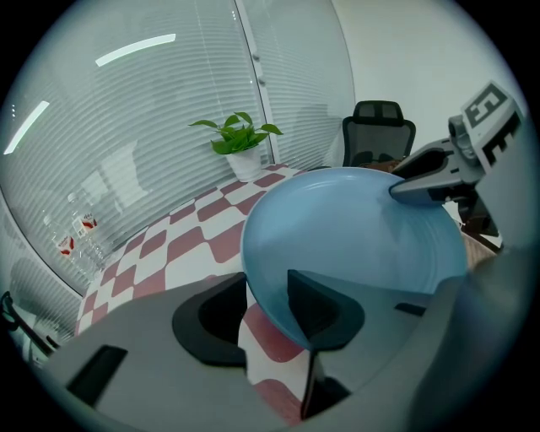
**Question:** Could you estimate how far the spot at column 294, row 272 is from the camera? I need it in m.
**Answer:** 0.089

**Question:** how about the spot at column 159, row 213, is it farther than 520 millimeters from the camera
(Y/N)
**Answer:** N

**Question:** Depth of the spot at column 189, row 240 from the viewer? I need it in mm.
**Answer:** 218

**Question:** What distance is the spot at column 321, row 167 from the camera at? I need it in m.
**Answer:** 0.691

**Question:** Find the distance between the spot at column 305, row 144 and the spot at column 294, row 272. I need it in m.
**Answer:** 0.707

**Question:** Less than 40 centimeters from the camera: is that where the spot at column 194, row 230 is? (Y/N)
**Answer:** Y

